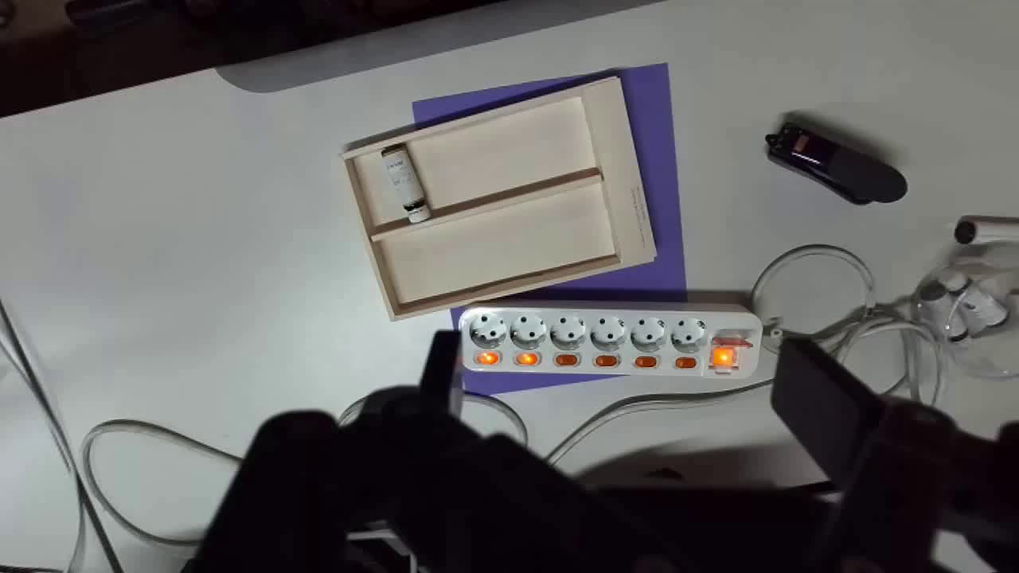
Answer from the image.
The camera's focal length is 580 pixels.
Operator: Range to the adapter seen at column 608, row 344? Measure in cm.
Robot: Roughly 61.9 cm
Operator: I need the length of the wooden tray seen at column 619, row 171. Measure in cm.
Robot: Roughly 28.8 cm
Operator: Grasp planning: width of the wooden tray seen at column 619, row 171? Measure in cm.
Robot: Roughly 18.6 cm
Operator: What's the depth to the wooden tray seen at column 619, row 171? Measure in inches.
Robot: Roughly 23.1 in
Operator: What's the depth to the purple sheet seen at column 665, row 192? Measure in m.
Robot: Roughly 0.604 m
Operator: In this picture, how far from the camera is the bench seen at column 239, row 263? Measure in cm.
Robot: Roughly 62.3 cm
